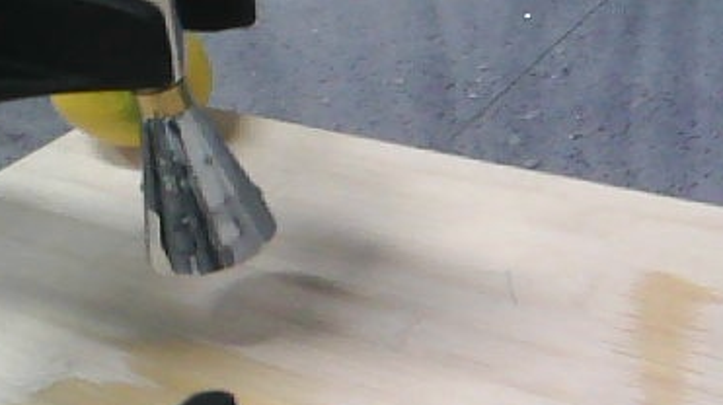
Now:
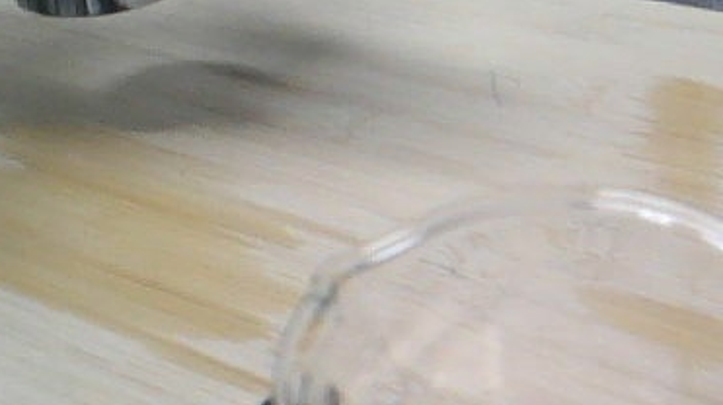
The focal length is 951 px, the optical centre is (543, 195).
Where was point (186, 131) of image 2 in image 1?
[276, 344]
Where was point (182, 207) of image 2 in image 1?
out of view
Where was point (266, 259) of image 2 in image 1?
out of view
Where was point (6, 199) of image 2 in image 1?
out of view
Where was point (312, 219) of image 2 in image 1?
out of view
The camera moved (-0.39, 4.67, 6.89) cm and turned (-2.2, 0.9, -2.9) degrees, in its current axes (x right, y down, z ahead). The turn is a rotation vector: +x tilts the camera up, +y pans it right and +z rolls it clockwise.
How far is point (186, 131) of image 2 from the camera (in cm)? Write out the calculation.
In image 1: (276, 344)
Lens distortion: small
Without the rotation = (276, 344) rotated by (2.2, -0.9, 2.9) degrees = (255, 293)
Shift in y = 293 - 131 = 162 px
Pixels from centre = 293 - 195 = 98 px
Depth = (focal length * move down - pixels from centre * move ahead) / shift = (951 * 4.67 - 98 * 6.89) / 162 = (4441.17 - 675.22) / 162 = 3765.95 / 162 = 23.2 cm
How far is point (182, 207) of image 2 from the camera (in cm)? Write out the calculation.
In image 1: out of view, so can't triangulate
Estimated depth ~ 20.5 cm
